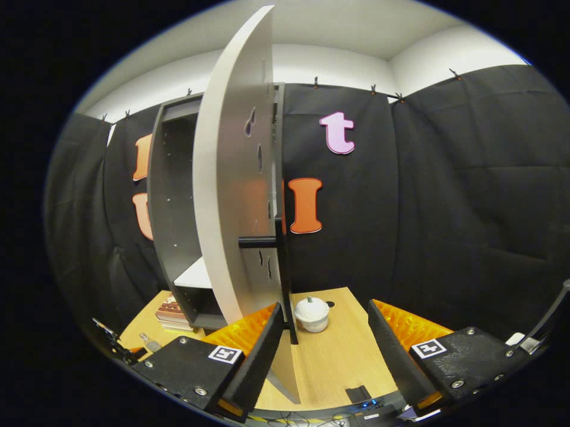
What distance separates pixel column 301, row 131 from the camera, in millimetres? 734 millimetres
Please tell me the depth of pixel column 368, row 102 as seen from the camera. [millimetres] 750 millimetres
Please verify whether the lens is less than 1000 millimetres from pixel column 331, row 99. Yes
How far from the camera would you say pixel column 385, row 140 is, in millimetres? 787 millimetres
Find the distance between pixel column 312, row 211 and the camera. [millimetres] 776 millimetres
Pixel column 320, row 252 — depth, in millimetres? 807 millimetres
Find the distance between pixel column 310, row 242 and the camera. [millimetres] 792 millimetres
